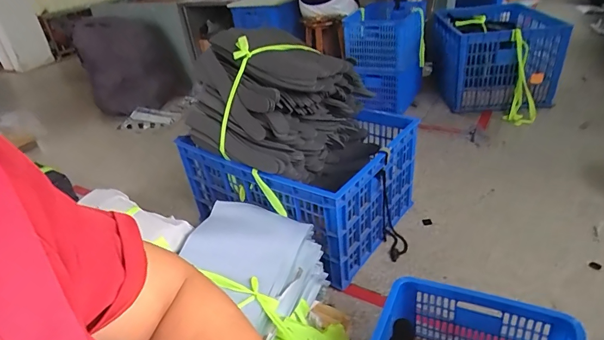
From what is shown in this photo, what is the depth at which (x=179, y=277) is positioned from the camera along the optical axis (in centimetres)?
33.8

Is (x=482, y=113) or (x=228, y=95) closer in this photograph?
(x=228, y=95)

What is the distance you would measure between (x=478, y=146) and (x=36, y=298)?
2289 millimetres

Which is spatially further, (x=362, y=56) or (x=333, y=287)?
(x=362, y=56)

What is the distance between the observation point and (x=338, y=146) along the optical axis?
158.0 centimetres

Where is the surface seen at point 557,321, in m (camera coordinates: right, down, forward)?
(0.566, 0.336, 0.866)

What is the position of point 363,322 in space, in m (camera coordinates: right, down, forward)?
(0.195, 0.481, 1.236)

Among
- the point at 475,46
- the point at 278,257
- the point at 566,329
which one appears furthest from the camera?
the point at 475,46

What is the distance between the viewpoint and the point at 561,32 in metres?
2.142

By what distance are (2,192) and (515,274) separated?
1389 mm

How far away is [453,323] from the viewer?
102.5cm

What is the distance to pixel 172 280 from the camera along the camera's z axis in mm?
331

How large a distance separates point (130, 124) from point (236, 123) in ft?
5.527

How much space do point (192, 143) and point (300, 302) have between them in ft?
2.487

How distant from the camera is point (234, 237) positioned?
1.329m

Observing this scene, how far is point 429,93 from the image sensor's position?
2.622 m

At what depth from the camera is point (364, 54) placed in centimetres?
244.3

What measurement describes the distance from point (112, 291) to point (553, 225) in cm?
180.6

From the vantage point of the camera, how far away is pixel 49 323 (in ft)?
0.631

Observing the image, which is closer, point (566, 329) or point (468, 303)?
point (566, 329)

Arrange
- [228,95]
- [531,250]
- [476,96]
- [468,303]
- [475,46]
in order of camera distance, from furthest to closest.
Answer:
[476,96], [475,46], [531,250], [228,95], [468,303]

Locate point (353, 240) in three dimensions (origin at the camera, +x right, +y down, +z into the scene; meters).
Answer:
(0.181, 0.245, 1.372)

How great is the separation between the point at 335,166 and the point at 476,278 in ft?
2.192
